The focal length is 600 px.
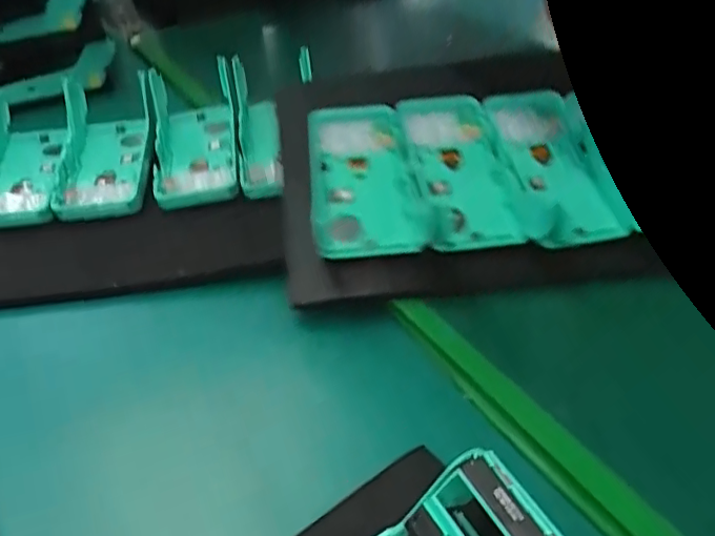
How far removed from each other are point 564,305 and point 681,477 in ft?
0.670

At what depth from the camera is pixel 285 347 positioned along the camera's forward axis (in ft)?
1.576

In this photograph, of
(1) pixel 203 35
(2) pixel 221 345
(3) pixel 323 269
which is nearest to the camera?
(3) pixel 323 269

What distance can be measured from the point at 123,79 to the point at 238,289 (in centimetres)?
41.0

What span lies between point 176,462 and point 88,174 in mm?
289

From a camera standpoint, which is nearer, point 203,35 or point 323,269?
point 323,269

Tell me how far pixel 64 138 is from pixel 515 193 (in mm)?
431

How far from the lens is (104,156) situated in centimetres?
59.1

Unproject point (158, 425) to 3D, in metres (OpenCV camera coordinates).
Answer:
(-0.164, 0.130, 0.496)

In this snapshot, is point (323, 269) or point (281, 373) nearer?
point (323, 269)

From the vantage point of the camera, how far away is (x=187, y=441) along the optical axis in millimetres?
501

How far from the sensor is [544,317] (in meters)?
0.483

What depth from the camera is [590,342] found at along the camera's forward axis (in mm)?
503

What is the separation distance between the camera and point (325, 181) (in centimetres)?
49.1

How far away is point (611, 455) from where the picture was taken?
1.747 ft

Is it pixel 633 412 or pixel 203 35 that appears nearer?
pixel 633 412

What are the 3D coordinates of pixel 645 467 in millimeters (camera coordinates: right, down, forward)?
(256, 177, 534)

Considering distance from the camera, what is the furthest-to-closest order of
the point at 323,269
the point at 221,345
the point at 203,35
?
1. the point at 203,35
2. the point at 221,345
3. the point at 323,269

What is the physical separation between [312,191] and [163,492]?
11.05 inches

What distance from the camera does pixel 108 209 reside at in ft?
1.704

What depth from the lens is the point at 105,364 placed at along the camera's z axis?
0.480 metres

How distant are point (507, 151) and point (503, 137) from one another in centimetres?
1.5

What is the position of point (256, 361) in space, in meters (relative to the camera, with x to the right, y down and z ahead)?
(-0.083, 0.076, 0.491)
